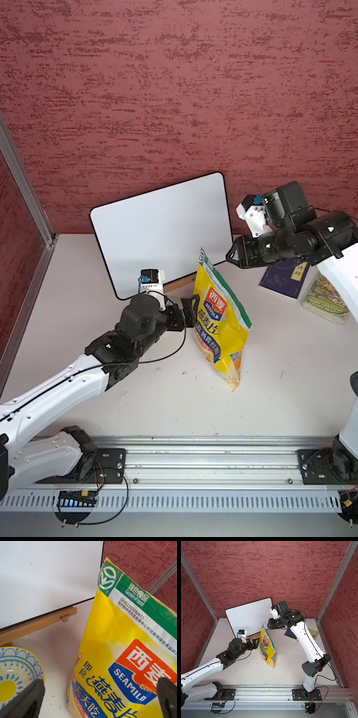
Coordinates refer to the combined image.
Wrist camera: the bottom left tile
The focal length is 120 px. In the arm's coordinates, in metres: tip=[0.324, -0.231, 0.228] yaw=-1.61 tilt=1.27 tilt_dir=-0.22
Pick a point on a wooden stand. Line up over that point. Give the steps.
Wooden stand: at (35, 626)
Spot straight below the gripper: (48, 714)
Offset right in the image: about -0.077 m
Offset up in the image: about 0.137 m
Image right, in the arm's axes = (cos(yaw), sin(yaw)) = (cos(-1.61), sin(-1.61)) = (-0.039, -0.999)
Image up, in the arm's axes = (-sin(yaw), cos(yaw)) = (0.999, -0.039)
Move = offset right * image right + offset up * image up = -0.077 * (-0.039, -0.999) + 0.137 * (0.999, -0.039) = (0.140, 0.072) m
Goal = tip + move = (0.324, -0.231) + (0.140, 0.072) = (0.464, -0.159) m
Length of the move = sqrt(0.140^2 + 0.072^2) = 0.157 m
Lined up before moving (within 0.02 m)? 0.157 >= 0.02, so no
